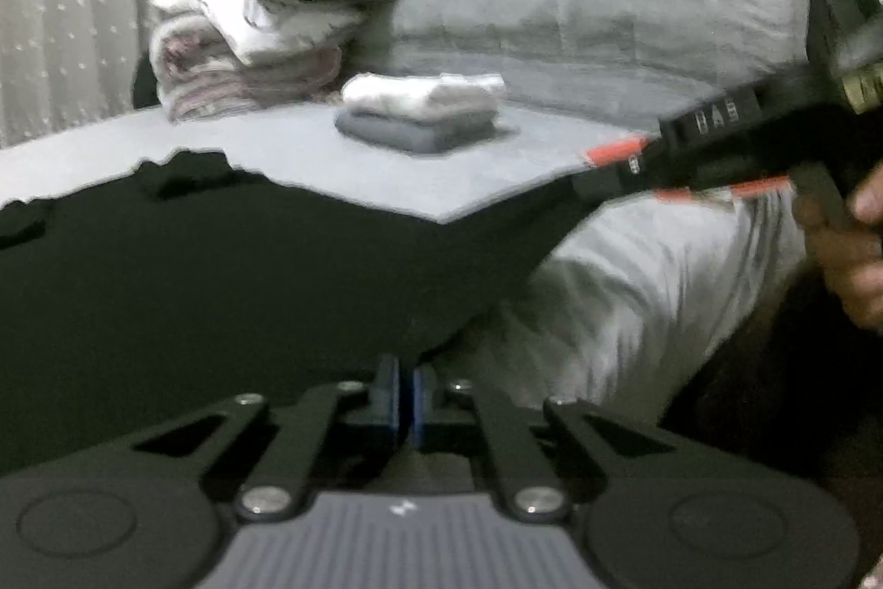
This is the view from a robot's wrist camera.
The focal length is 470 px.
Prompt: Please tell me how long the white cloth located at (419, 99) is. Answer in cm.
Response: 22.0

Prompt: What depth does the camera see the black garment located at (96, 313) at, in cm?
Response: 23.3

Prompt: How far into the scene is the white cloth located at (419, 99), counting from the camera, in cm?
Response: 53.8

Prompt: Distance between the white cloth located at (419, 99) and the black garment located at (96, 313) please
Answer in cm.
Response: 42.5

